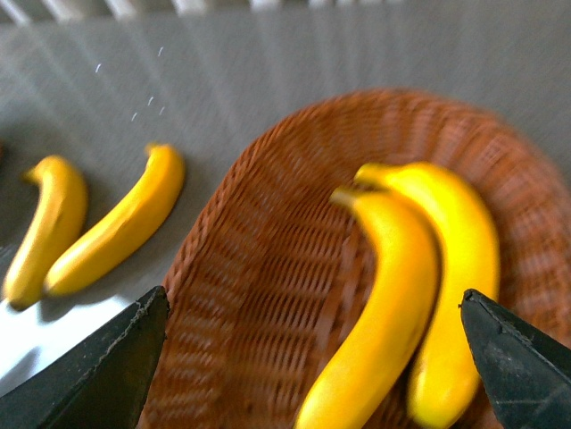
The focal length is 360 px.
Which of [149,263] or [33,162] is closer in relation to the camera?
[149,263]

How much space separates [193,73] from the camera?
47.7 cm

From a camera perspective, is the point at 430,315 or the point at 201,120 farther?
the point at 201,120

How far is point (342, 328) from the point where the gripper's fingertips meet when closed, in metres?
0.17

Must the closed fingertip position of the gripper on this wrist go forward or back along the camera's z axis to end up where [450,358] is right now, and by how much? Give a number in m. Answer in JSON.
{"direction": "forward", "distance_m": 0.097}

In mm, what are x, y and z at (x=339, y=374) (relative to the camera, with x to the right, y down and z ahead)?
(30, 85, 194)

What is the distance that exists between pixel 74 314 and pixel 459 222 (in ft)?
1.09

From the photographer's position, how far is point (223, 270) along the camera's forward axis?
0.27 meters

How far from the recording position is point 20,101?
0.54 m

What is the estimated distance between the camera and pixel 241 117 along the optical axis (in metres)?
0.41

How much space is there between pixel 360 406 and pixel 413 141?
0.687 feet

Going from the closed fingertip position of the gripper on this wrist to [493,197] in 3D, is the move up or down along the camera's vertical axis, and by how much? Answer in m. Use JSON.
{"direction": "up", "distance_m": 0.038}

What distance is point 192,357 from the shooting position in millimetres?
243

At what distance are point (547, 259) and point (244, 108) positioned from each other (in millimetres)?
329

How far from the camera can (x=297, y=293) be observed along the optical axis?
0.897 ft

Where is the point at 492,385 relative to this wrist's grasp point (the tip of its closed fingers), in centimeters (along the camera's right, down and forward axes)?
(4.3, 1.9, -1.4)

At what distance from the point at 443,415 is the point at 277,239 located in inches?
6.54

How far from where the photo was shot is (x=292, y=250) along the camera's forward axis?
11.46 inches

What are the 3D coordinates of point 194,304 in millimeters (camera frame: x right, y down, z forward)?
(-64, 59, 247)

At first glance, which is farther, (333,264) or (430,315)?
(333,264)

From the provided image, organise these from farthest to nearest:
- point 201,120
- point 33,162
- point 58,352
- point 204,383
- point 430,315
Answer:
point 33,162 > point 201,120 > point 58,352 > point 204,383 > point 430,315

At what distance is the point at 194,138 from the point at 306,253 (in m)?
0.21

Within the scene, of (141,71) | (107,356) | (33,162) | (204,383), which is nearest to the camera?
(107,356)

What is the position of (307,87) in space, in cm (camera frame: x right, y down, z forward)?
(2.5, -15.2, 41.1)

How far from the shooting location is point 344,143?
12.10 inches

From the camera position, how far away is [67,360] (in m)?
0.07

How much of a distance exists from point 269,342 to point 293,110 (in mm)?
253
